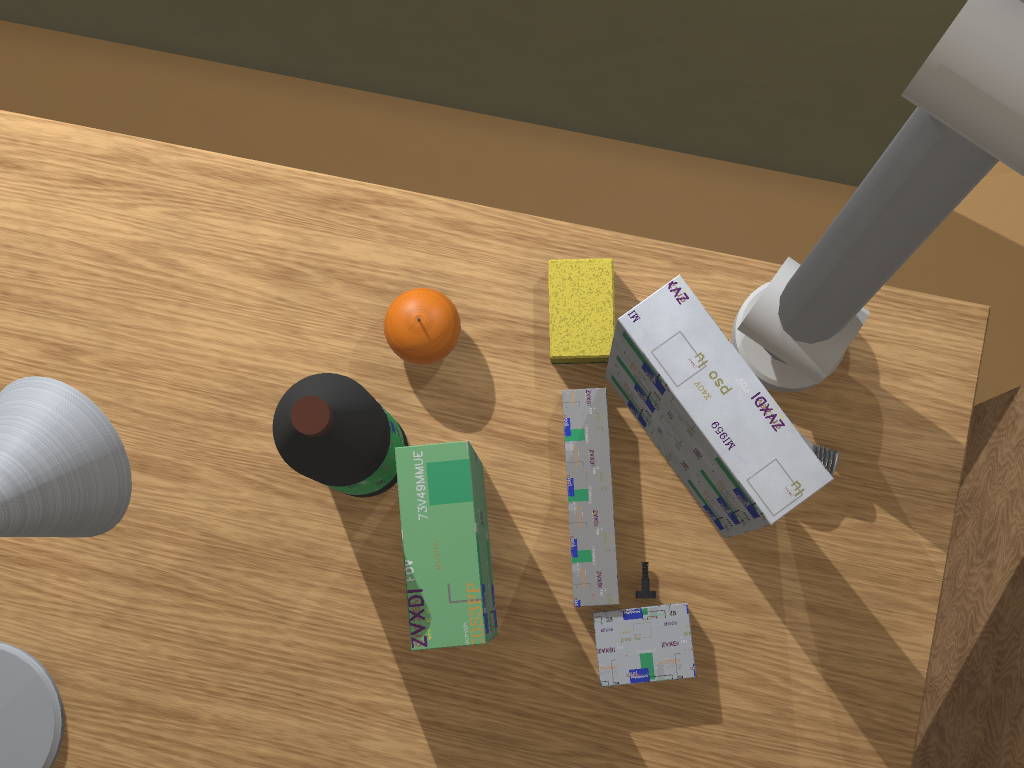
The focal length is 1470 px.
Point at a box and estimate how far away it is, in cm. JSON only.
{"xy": [710, 413], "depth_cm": 111.0}
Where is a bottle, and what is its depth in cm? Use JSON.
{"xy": [338, 435], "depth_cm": 114.9}
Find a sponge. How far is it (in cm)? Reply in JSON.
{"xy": [581, 310], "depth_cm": 139.9}
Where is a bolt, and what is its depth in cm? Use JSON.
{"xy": [645, 584], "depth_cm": 138.6}
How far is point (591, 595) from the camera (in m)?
1.362
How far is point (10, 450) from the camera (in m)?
1.032
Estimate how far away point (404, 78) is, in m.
2.108
